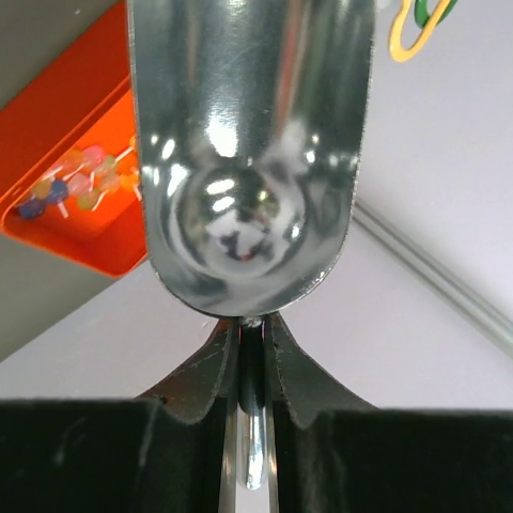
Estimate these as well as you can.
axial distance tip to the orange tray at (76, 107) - 17 centimeters.
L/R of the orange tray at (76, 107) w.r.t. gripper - Left.
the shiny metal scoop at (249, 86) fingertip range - 8 centimeters.
